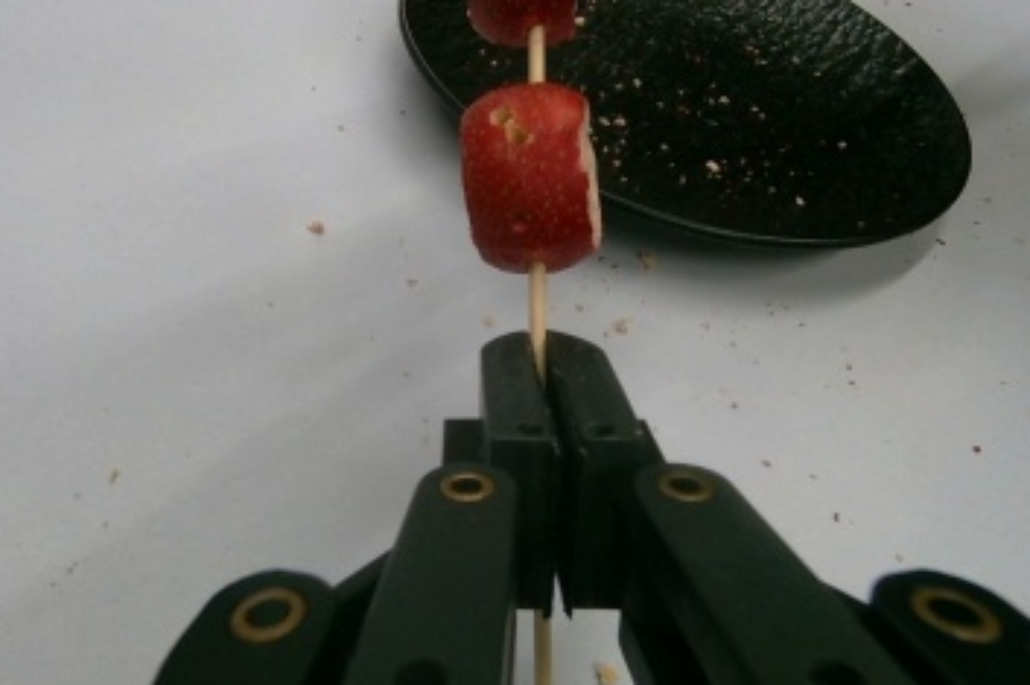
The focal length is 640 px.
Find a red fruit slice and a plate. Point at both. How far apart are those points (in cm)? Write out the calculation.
Red fruit slice: at (526, 153), depth ≈ 8.2 cm
Plate: at (780, 135), depth ≈ 22.8 cm
Difference across the image ≈ 11.7 cm
Depth difference = 22.8 - 8.2 = 14.6 cm
Total distance = √(difference across the image² + depth difference²) = √(11.7² + 14.6²) = 18.7 cm
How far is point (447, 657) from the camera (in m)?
0.049
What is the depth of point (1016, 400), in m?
0.181
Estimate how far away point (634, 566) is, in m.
0.070
